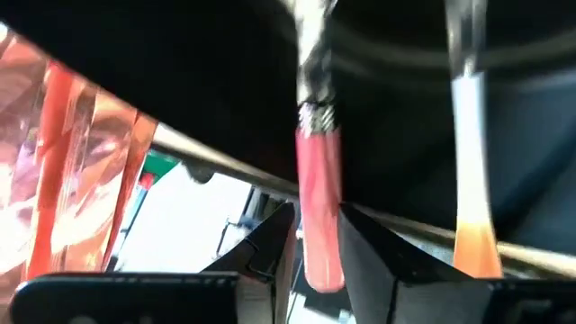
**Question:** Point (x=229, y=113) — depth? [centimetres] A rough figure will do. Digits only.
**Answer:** 13

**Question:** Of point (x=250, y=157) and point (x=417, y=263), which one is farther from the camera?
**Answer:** point (x=250, y=157)

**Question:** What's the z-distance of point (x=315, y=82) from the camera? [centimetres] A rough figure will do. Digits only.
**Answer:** 12

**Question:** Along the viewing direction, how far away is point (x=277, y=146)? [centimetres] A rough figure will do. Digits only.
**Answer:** 14

